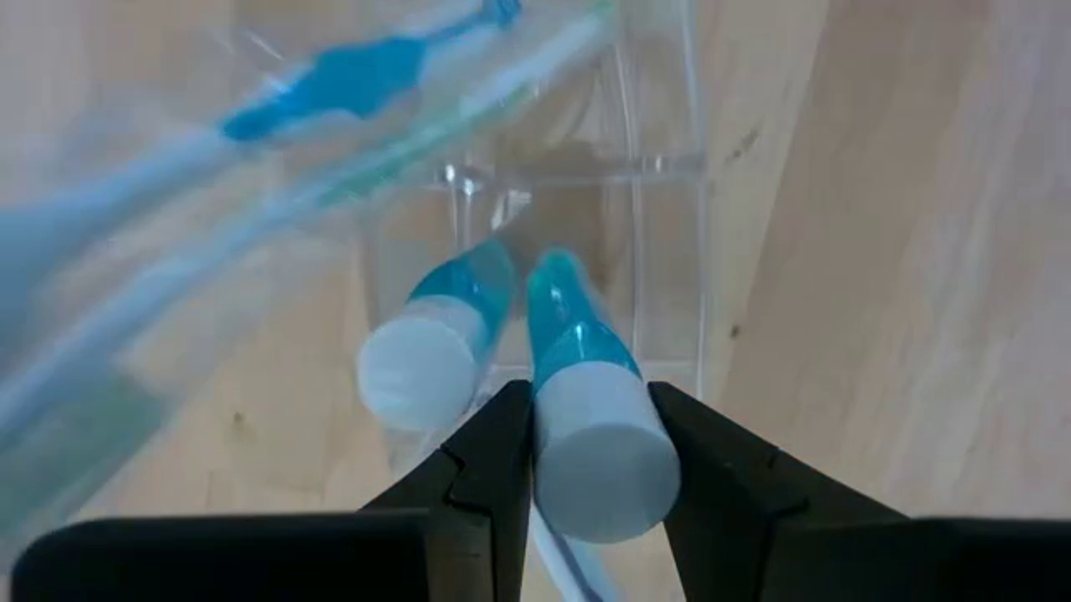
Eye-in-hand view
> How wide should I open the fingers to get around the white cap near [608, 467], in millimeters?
Looks like 20 millimeters.
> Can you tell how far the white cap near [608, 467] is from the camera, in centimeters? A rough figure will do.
Somewhere near 8 centimeters.
